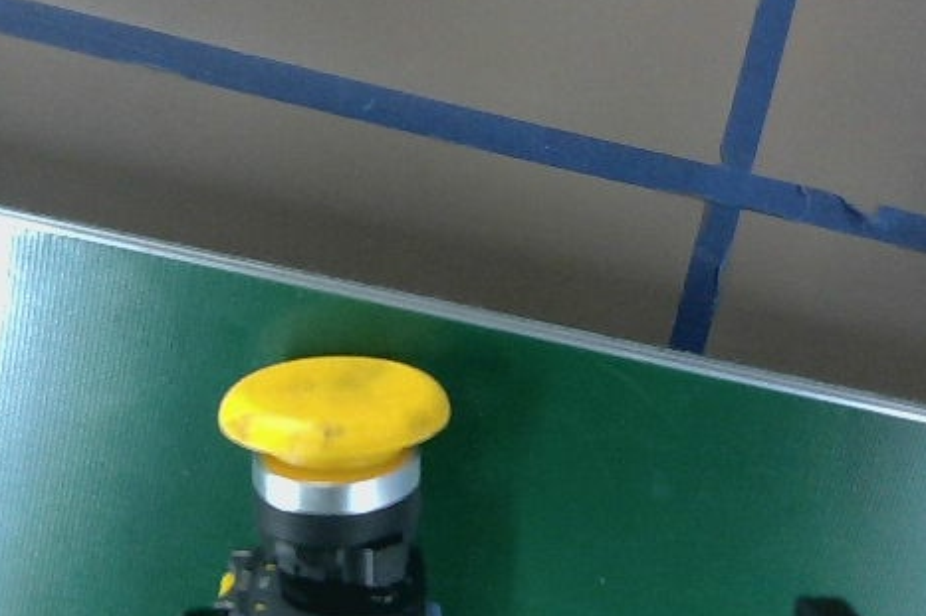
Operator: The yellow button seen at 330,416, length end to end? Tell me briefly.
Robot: That's around 42 millimetres.
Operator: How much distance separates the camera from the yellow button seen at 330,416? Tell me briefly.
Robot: Somewhere near 164 millimetres.
